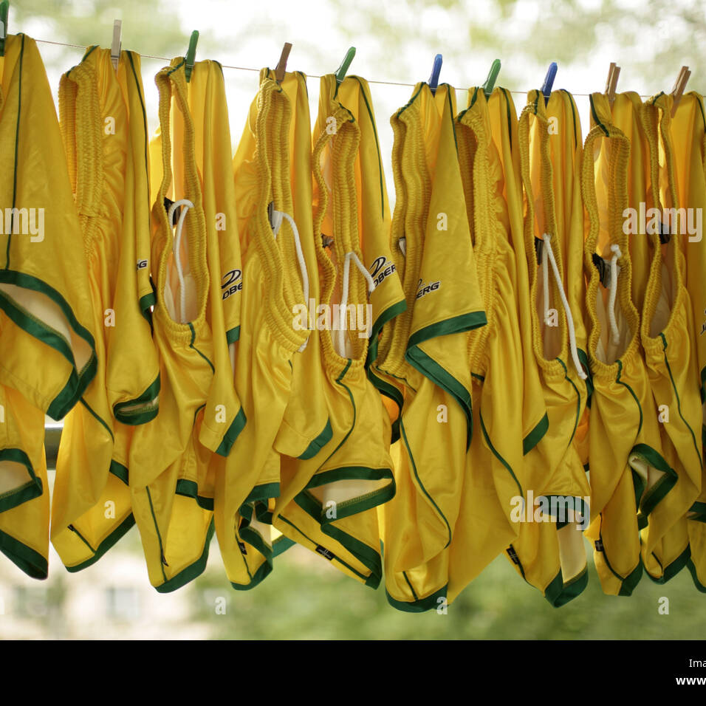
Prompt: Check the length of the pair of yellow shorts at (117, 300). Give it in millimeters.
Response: It comes to about 472 millimeters.

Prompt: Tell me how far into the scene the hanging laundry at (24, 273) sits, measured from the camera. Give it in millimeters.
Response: Close to 784 millimeters.

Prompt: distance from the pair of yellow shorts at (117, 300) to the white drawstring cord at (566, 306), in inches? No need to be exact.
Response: Just about 17 inches.

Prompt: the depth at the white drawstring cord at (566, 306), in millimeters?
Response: Roughly 909 millimeters from the viewpoint.

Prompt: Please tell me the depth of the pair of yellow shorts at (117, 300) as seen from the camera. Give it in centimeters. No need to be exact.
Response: Estimated at 84 centimeters.

